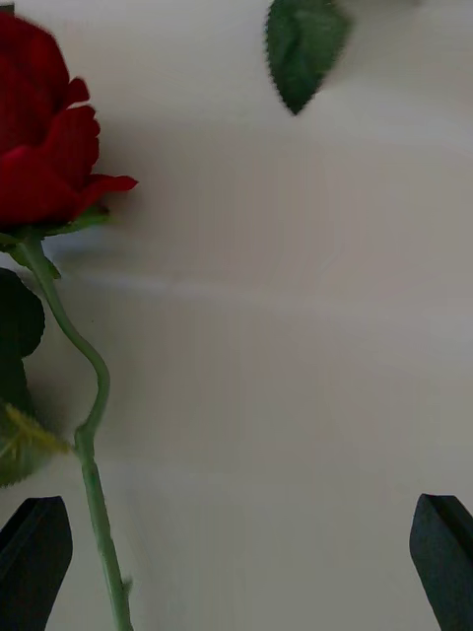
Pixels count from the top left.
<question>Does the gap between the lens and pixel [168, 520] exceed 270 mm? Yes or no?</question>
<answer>no</answer>
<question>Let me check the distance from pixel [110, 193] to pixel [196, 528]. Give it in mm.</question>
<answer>~149 mm</answer>
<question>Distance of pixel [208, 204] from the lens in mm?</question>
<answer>It's 167 mm away.</answer>
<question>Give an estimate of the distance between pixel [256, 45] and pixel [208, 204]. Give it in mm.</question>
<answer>Looks like 74 mm.</answer>
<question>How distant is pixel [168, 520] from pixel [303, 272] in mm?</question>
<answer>Straight line: 118 mm.</answer>
